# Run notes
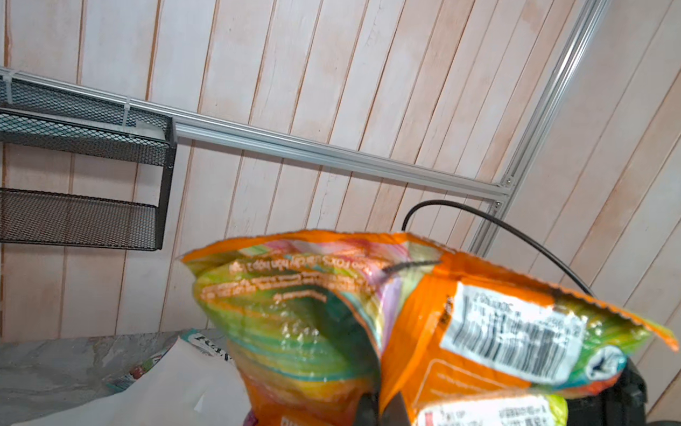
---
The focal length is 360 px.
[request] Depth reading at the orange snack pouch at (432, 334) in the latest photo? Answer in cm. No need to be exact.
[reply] 9
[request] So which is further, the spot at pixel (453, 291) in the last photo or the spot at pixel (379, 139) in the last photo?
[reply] spot at pixel (379, 139) in the last photo
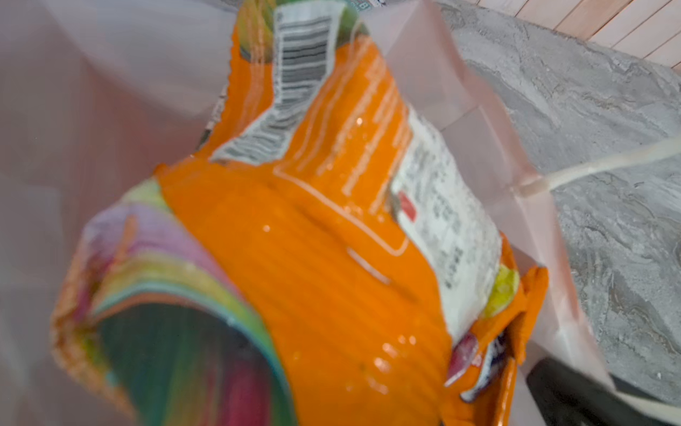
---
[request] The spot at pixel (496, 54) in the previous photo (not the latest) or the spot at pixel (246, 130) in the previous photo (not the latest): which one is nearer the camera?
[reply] spot at pixel (246, 130) in the previous photo (not the latest)
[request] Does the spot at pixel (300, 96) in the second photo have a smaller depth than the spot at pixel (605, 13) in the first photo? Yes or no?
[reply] yes
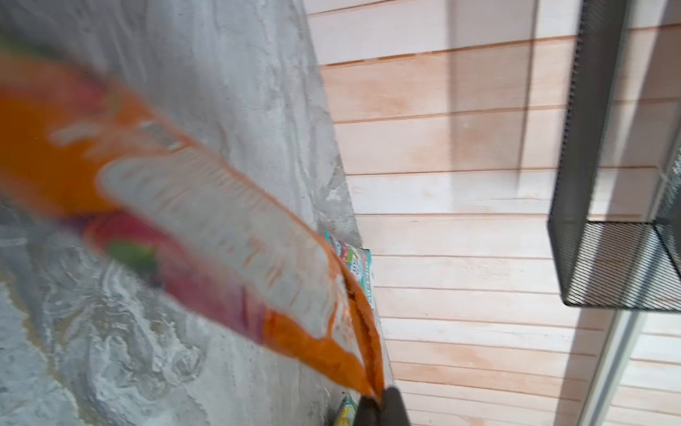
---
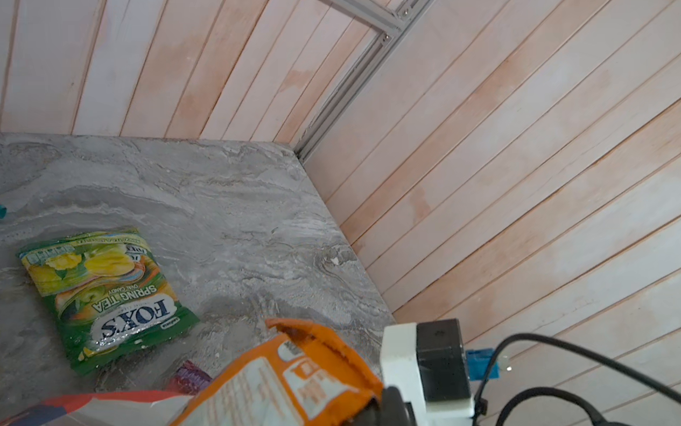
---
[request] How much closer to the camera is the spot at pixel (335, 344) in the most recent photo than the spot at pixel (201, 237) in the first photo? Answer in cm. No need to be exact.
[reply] 54
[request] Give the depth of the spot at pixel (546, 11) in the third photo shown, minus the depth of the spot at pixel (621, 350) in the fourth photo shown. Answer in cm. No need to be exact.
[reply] -29
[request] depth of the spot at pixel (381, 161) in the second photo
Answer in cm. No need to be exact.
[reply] 6
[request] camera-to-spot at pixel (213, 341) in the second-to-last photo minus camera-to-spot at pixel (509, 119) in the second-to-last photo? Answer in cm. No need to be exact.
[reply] -11
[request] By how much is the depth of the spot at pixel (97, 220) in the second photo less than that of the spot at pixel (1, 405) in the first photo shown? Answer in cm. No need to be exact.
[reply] 47
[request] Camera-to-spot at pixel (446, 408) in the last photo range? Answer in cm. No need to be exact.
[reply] 19
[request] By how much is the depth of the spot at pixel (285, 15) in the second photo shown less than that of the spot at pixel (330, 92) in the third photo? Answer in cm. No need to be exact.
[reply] 36
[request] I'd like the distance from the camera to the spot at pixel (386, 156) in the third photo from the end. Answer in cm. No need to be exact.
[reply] 6
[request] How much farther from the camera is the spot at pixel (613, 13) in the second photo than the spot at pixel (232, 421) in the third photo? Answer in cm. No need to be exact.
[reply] 18
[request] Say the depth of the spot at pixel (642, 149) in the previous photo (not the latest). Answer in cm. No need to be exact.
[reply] 35
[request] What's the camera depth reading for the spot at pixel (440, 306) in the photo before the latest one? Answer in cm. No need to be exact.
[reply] 60
